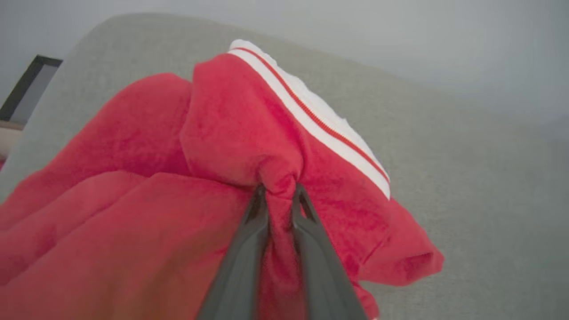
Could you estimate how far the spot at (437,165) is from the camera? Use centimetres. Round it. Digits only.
23
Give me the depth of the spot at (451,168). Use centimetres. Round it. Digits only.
23
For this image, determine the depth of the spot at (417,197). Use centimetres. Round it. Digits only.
21
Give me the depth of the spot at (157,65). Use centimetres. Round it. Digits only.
21
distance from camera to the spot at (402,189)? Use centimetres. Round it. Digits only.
21
